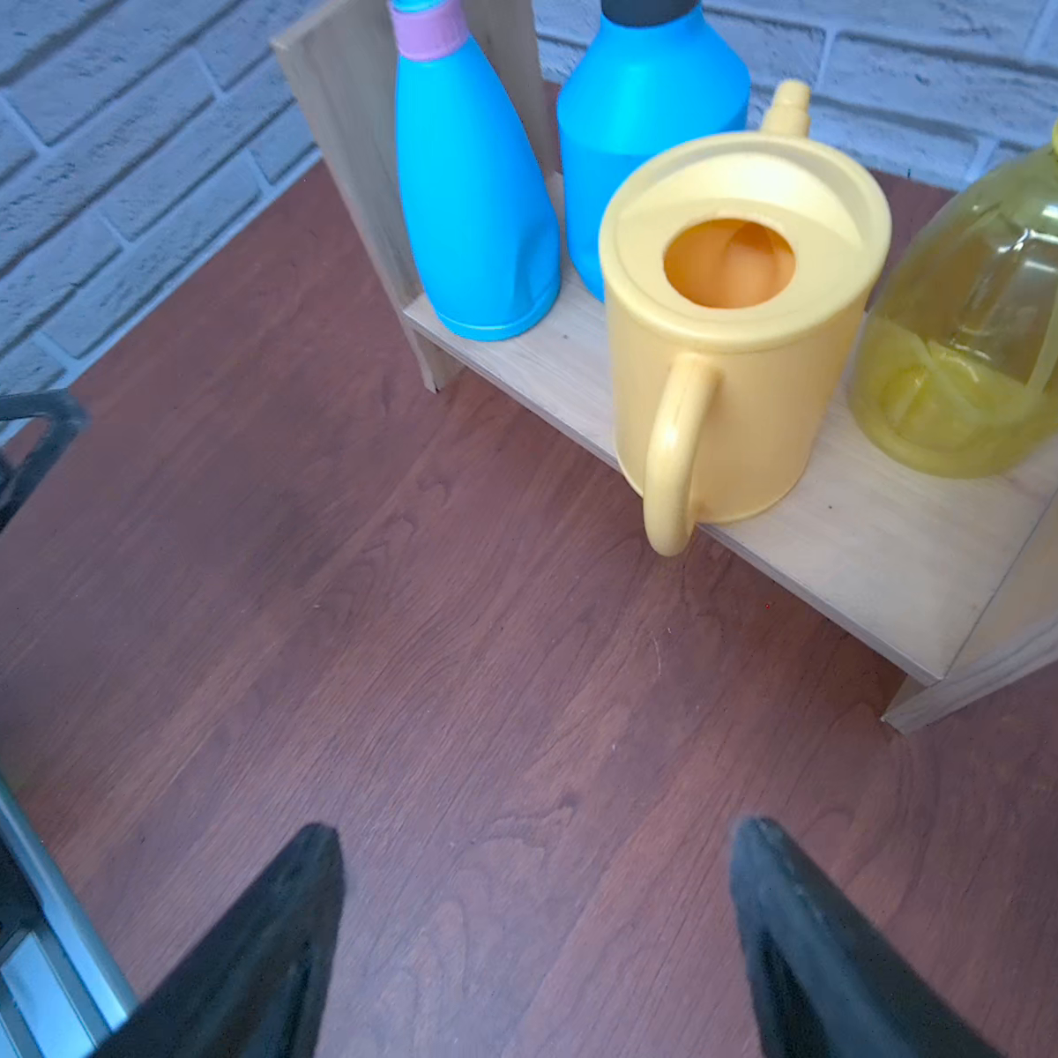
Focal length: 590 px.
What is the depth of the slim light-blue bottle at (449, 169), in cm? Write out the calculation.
Real size ~ 6.7 cm
Edge pixels: (398, 182), (531, 149)
Size in pixels = sqrt((531 - 398)**2 + (182 - 149)**2) = 137 px
Depth = focal length * real size / size in pixels = 590 * 6.7 / 137 = 28.9 cm
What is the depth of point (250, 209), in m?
0.669
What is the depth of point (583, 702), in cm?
33.9
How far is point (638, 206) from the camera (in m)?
0.205
